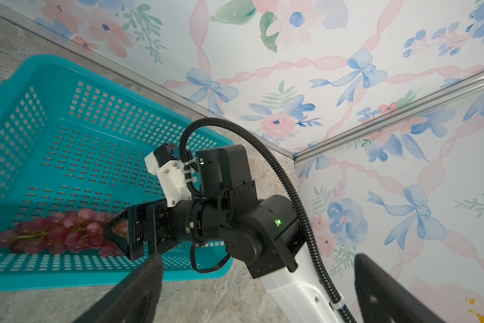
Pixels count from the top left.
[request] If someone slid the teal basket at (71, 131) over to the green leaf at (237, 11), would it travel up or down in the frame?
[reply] up
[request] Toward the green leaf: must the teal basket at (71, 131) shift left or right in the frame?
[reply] right
